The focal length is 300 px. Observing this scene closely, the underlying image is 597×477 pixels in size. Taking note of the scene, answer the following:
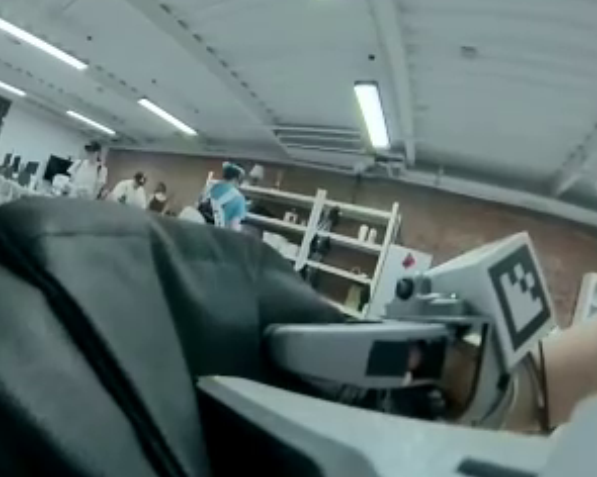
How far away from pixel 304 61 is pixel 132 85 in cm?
273.4

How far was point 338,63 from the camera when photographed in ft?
9.480

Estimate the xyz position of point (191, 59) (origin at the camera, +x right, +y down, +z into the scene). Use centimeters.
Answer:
(-100.2, -192.2, 280.0)

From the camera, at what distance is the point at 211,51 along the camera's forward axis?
293.5 centimetres

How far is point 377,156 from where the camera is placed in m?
4.372

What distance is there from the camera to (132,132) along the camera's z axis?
4599 mm

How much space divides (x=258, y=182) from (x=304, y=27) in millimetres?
2777

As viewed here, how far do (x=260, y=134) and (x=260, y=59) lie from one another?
1680 mm

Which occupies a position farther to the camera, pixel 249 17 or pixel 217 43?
pixel 217 43

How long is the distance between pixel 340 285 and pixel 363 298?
14.98 inches

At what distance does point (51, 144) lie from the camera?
3.672 meters

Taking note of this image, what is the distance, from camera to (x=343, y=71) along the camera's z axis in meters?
2.997

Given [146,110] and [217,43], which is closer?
[217,43]

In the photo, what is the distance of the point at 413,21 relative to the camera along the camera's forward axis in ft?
7.008

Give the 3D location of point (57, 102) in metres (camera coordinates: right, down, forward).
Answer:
(-3.657, -2.283, 3.528)

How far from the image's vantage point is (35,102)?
340.6cm

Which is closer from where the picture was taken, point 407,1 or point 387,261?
point 407,1
